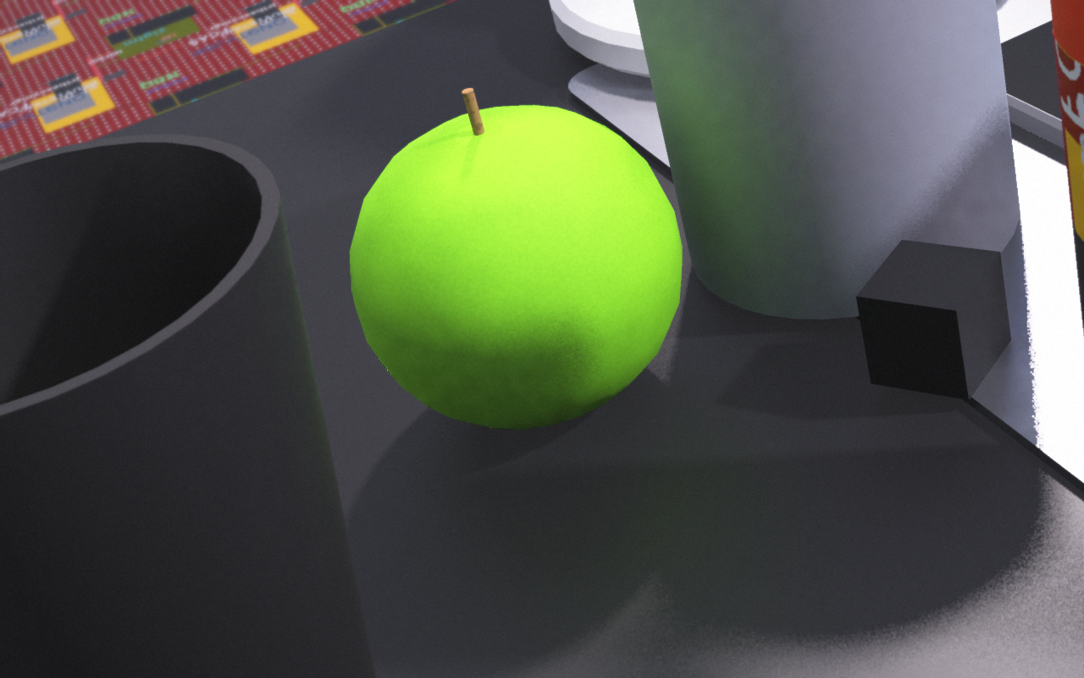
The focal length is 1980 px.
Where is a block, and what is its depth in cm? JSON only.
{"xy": [934, 319], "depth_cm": 41.1}
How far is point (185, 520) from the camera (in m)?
0.313
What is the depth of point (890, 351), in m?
0.422
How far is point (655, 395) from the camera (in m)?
0.451
